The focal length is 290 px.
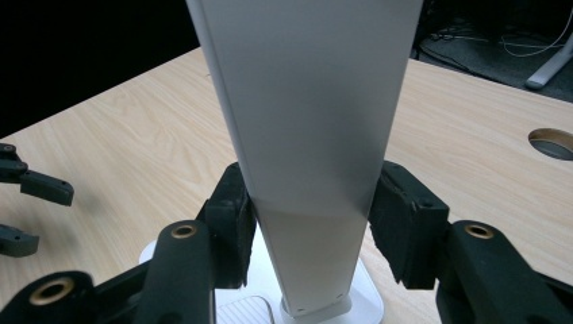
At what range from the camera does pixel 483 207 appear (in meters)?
0.26

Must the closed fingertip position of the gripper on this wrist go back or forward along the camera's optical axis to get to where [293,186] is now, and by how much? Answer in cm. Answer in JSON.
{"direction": "back", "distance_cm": 3.3}

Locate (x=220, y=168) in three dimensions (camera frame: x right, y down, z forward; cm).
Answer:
(-7.2, 0.7, 32.4)

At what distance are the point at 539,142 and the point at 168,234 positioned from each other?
38.2 centimetres

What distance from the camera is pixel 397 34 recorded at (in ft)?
0.17

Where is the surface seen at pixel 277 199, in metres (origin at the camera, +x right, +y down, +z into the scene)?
(-0.002, 0.011, 0.082)

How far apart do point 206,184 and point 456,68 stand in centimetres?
163.2

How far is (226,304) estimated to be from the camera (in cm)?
20.5

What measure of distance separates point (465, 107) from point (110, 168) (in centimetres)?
43.0

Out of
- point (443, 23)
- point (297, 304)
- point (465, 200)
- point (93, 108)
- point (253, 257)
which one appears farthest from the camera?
point (443, 23)

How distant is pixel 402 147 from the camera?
12.43 inches

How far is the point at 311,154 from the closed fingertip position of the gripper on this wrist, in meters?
0.04

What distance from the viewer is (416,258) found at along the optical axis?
74 millimetres

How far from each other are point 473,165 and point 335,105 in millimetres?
287

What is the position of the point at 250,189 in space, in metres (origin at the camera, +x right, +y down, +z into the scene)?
(-0.010, 0.008, 0.080)

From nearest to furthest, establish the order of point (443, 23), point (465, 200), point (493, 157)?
1. point (465, 200)
2. point (493, 157)
3. point (443, 23)

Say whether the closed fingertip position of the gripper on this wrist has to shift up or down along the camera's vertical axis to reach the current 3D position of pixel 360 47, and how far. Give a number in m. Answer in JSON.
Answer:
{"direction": "up", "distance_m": 0.027}

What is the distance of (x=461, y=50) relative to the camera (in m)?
1.63

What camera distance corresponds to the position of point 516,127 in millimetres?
319

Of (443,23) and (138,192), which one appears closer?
(138,192)

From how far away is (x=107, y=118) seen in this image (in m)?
0.42

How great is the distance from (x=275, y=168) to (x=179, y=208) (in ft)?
0.80

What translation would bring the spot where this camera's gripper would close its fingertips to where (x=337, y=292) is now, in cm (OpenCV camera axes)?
(2.1, 6.9, 5.6)

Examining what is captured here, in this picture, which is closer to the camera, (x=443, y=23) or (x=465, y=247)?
(x=465, y=247)

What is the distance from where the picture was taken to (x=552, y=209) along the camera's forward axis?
0.25m

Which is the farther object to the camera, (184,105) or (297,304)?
(184,105)

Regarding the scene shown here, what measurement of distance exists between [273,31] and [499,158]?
323 millimetres
